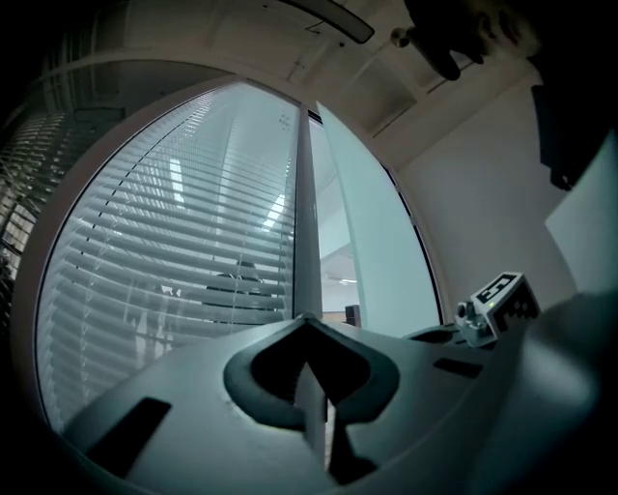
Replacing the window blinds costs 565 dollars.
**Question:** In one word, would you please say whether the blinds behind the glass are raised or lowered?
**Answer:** Lowered

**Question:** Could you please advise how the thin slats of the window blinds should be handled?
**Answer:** Gently, without bending them

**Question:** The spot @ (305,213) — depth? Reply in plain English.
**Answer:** The spot @ (305,213) has a depth from the camera of 12.0 inches.

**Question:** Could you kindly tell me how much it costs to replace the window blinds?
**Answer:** Replacing the window blinds costs 565 dollars.

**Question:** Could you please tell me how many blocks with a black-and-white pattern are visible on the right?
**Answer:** Just one

